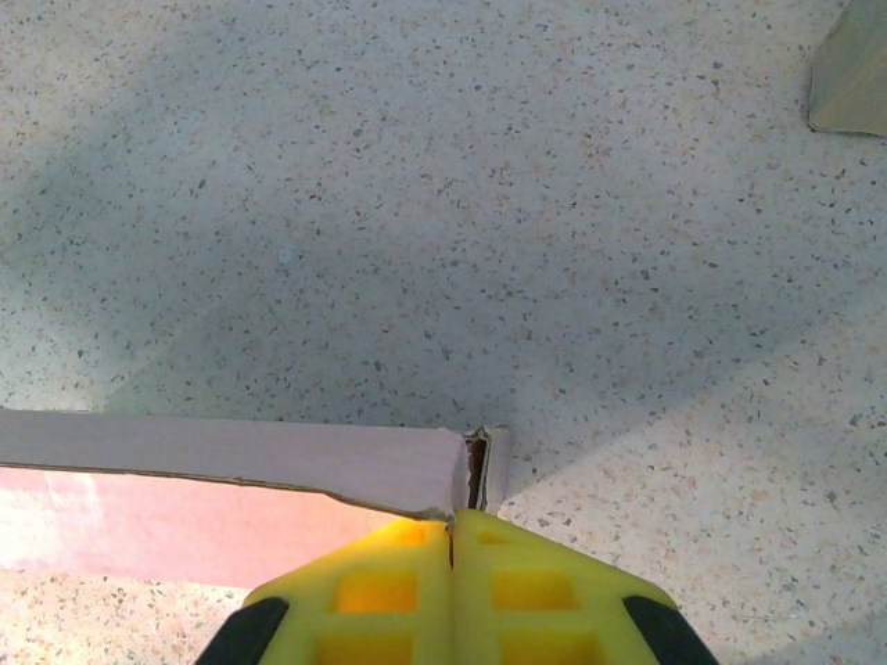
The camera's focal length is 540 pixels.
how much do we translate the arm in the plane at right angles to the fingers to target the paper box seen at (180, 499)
left: 5 cm, then up: 0 cm
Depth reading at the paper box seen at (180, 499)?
9 cm
